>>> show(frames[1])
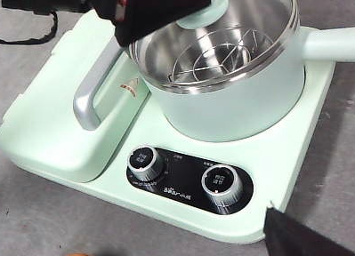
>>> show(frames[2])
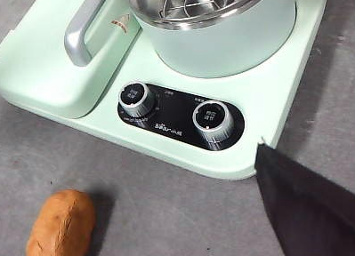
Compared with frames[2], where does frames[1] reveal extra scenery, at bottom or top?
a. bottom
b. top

b

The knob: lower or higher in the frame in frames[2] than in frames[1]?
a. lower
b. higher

b

